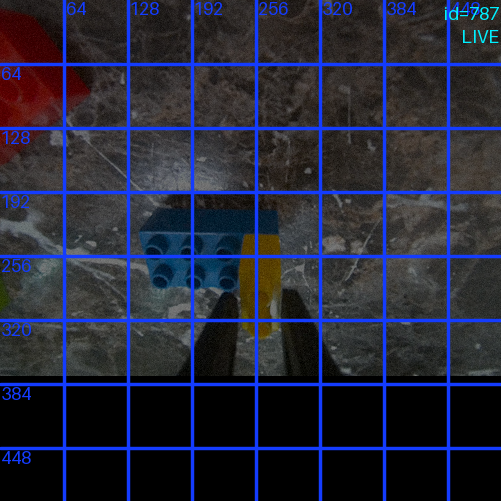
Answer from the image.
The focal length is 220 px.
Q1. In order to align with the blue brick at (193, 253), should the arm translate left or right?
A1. Left.

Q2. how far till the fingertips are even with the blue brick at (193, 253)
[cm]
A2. 1.5 cm.

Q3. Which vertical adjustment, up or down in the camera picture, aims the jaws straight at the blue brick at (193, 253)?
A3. Up.

